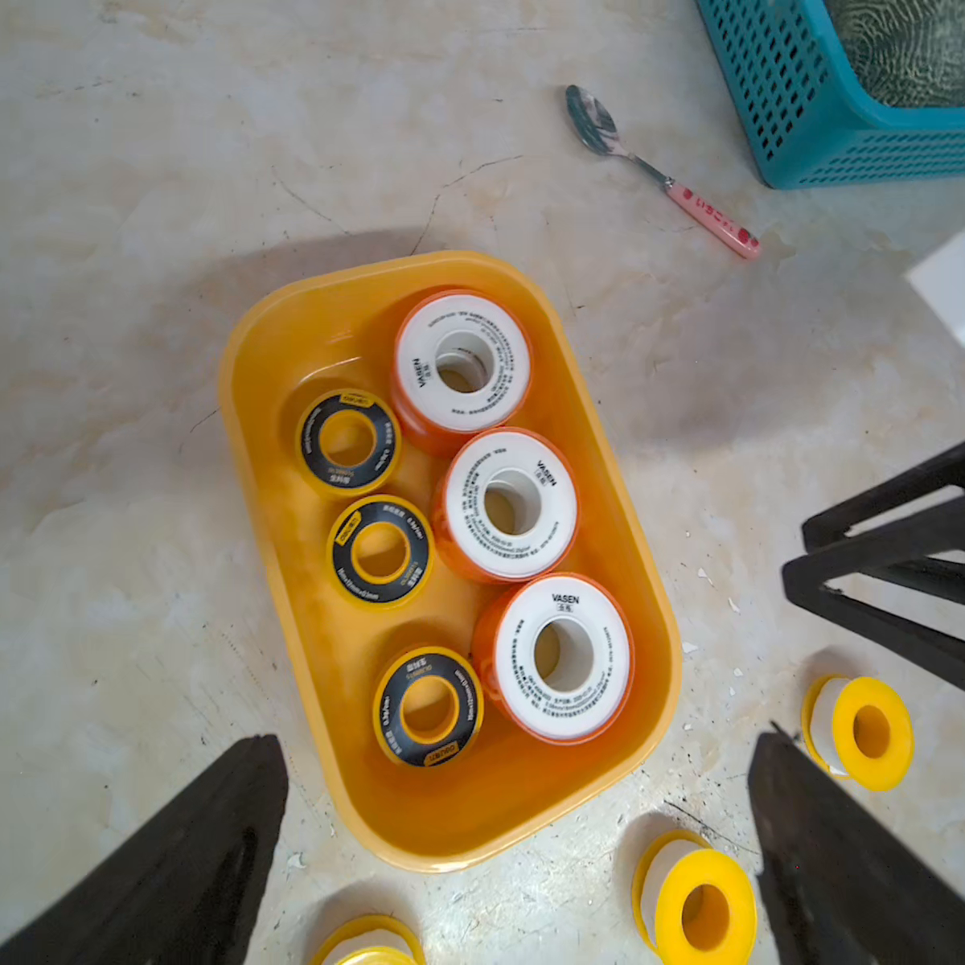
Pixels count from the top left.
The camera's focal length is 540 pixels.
Would shifting the yellow roll at [860, 741] a little to the left in the picture bring it closer to the orange sealing tape roll at [587, 648] there?

Yes

Taking x to grow rightward, would the offset dx = x_object - x_centre for the yellow roll at [860, 741] be positive or negative?

Positive

